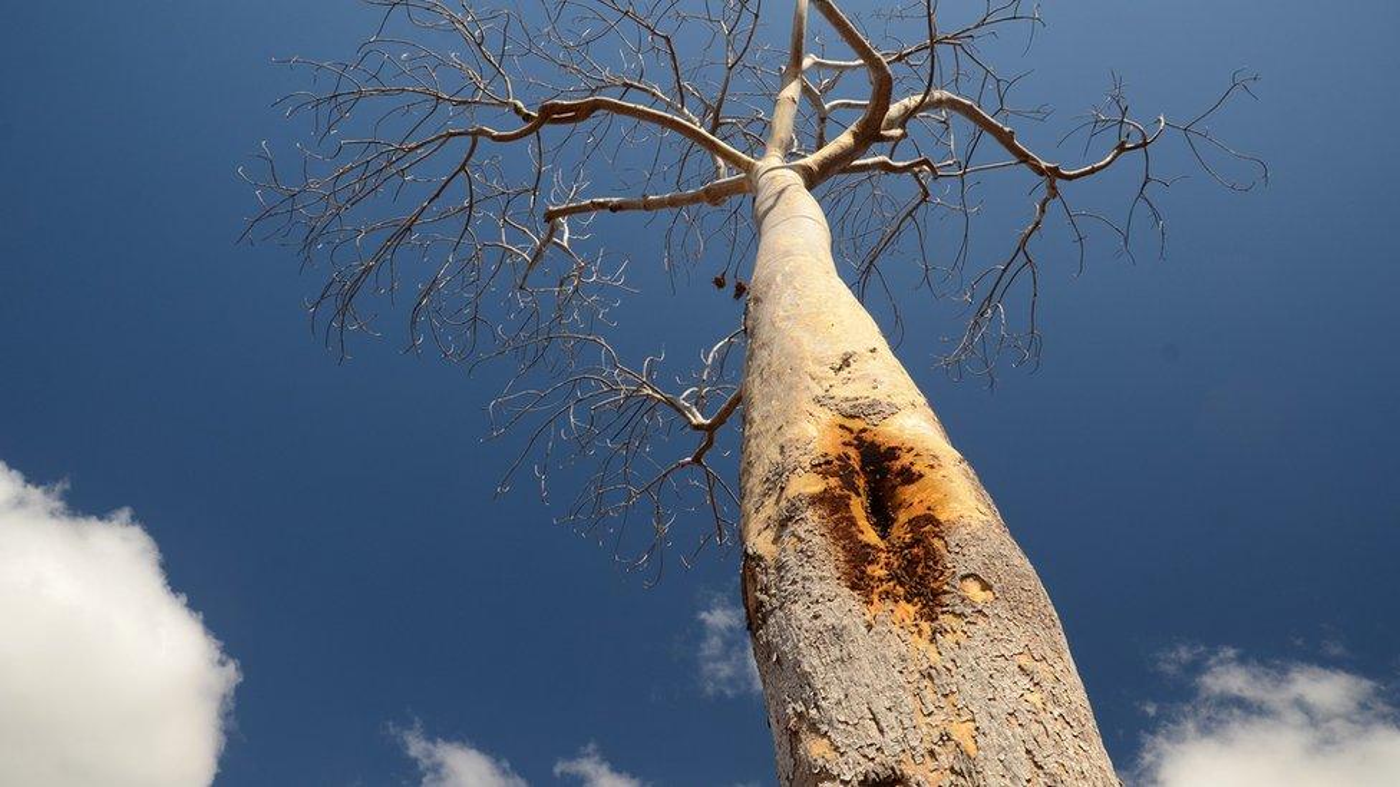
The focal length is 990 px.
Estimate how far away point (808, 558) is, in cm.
285.8
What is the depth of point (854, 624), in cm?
264.3
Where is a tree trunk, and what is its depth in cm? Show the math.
Pixel: (884, 554)
Endpoints: (755, 179), (970, 781)
Apparent size = √((970 − 755)² + (781 − 179)²) = 639 px
Physical size ≈ 180.0 cm
Depth = focal length × physical size ÷ apparent size = 990 × 180.0 ÷ 639 = 278.9 cm
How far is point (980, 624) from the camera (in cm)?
258.9
